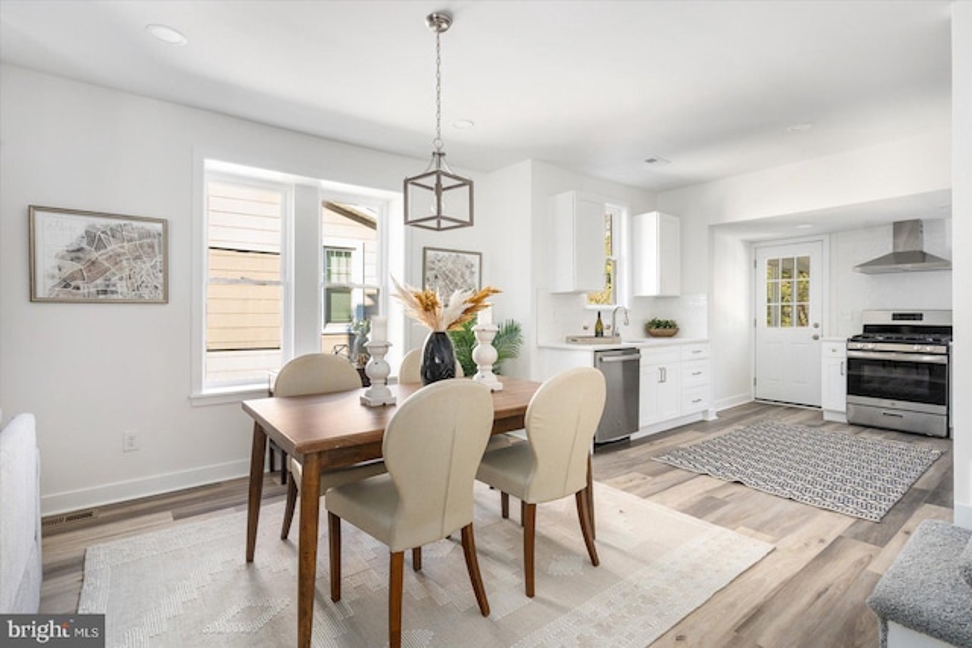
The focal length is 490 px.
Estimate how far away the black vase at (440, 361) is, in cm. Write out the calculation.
Opposite edges: (437, 331), (437, 381)
True span ≈ 24.2 cm
Span in the image = 381 - 331 = 50 px
Distance = focal length × true span / span in the image = 490 × 24.2 / 50 = 237.2 cm
